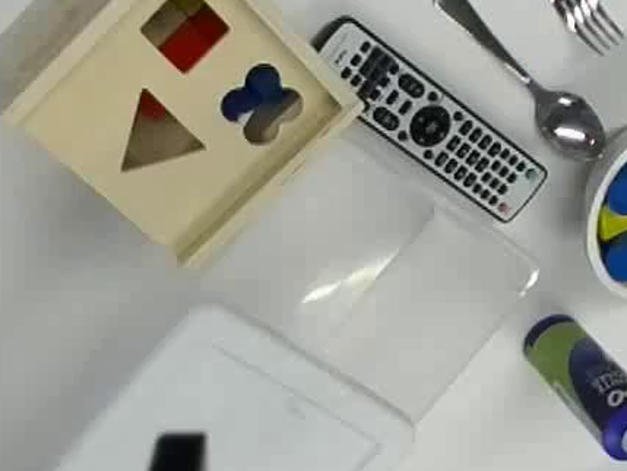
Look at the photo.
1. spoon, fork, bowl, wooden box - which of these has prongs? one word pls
Fork
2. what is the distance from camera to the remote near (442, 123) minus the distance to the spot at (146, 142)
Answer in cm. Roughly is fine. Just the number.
16
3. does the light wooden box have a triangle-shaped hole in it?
Yes, there's a triangular hole in its face.
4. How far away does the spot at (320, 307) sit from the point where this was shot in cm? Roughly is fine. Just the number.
81
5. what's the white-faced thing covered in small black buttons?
It's a remote control.
